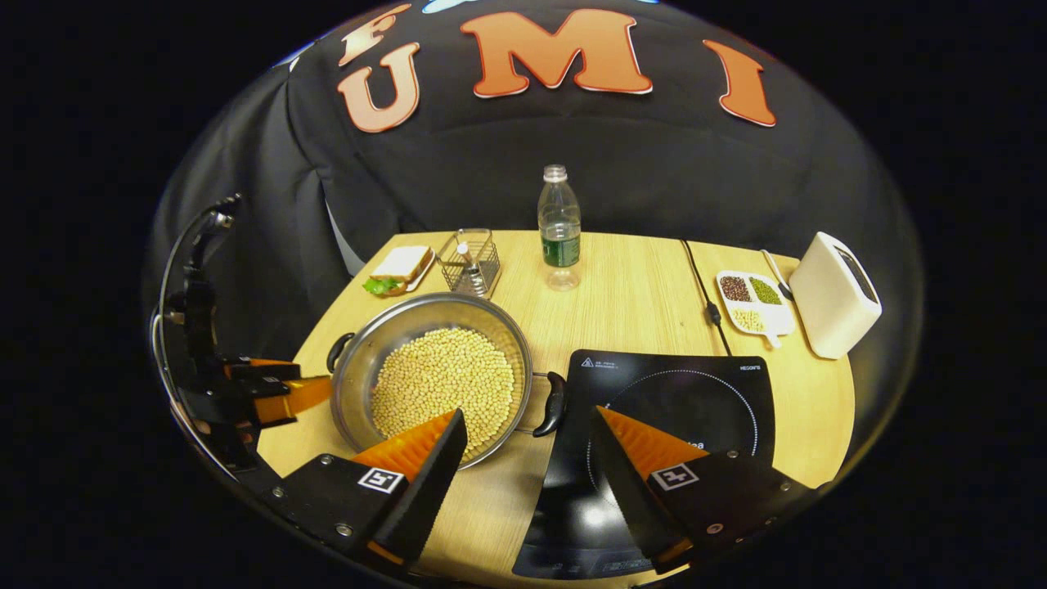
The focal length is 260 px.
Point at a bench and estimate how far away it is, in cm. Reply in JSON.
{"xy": [630, 303], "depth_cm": 40.3}
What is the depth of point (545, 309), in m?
0.423
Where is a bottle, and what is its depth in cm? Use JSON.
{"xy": [559, 227], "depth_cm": 35.2}
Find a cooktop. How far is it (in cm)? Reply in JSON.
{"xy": [671, 409], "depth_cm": 24.5}
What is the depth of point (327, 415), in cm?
28.9
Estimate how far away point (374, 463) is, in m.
0.075
